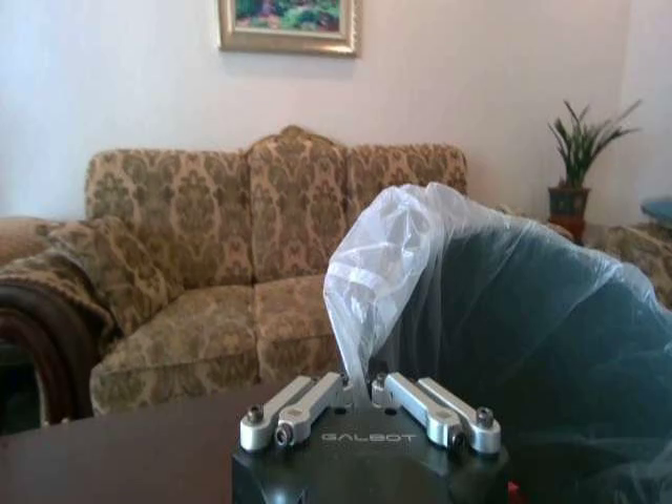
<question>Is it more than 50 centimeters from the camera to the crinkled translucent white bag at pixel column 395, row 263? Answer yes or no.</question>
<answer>no</answer>
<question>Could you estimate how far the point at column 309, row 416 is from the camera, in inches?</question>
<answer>The camera is 5.7 inches from the point at column 309, row 416.</answer>
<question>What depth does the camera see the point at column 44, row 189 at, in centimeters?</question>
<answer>Looks like 177.9 centimeters.</answer>
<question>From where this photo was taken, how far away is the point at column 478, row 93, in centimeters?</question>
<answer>234.4 centimeters from the camera.</answer>
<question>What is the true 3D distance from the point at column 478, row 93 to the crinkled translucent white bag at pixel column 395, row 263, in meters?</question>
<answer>I'd say 2.483 meters.</answer>
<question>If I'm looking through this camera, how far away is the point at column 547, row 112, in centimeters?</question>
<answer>It's roughly 250.9 centimeters from the lens.</answer>
